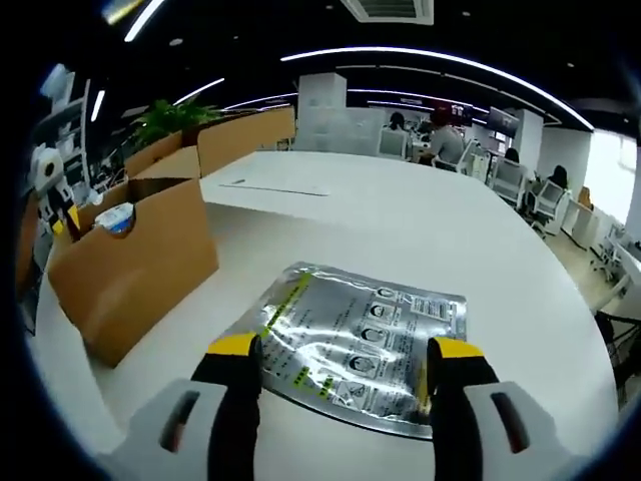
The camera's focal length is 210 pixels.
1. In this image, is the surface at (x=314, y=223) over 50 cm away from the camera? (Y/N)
N
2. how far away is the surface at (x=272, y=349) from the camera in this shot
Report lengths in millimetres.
120 mm
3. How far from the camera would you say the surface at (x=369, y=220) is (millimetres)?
288 mm
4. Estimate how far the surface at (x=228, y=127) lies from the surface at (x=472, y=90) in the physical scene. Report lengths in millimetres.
6206 mm
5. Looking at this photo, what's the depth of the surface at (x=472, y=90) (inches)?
135.9 in
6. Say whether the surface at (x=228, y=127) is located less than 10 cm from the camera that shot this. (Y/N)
N
